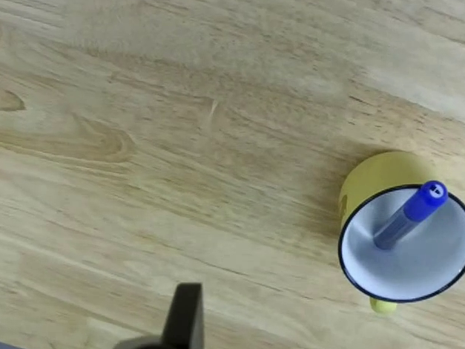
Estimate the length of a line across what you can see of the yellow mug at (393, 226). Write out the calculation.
Actual size ~ 11.3 cm
Edges: (349, 174), (446, 288)
Apparent size = sqrt((446 - 349)**2 + (288 - 174)**2) = 150 px
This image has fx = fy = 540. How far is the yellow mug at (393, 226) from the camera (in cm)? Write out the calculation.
Depth = focal length * actual size / apparent size = 540 * 11.3 / 150 = 40.7 cm
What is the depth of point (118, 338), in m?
0.565
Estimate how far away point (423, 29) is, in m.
0.398
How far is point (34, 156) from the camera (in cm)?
47.1
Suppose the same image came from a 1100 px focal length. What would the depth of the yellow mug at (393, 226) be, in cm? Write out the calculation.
Depth = focal length * actual size / apparent size = 1100 * 11.3 / 150 = 82.9 cm
